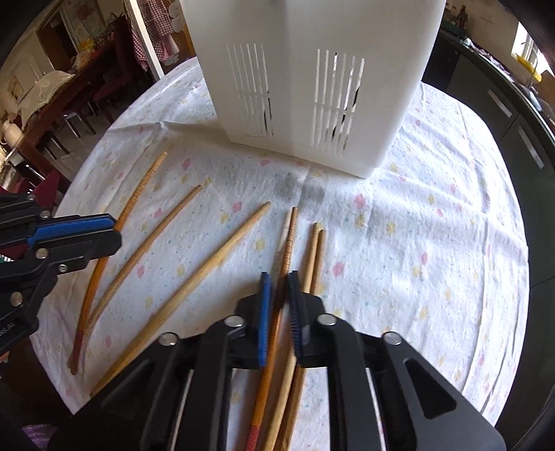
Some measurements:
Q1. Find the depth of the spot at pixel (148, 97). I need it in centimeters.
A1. 25.0 centimeters.

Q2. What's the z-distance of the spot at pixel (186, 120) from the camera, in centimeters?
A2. 20.4 centimeters.

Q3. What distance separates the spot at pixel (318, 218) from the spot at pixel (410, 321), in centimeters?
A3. 9.7 centimeters.

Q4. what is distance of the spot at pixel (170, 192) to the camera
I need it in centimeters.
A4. 16.5 centimeters.

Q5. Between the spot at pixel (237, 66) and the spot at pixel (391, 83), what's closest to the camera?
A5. The spot at pixel (391, 83).

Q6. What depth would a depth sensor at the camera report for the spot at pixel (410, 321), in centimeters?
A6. 11.2 centimeters.

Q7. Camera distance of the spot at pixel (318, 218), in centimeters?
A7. 14.4 centimeters.

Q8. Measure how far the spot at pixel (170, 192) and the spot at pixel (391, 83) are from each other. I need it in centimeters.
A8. 17.7 centimeters.

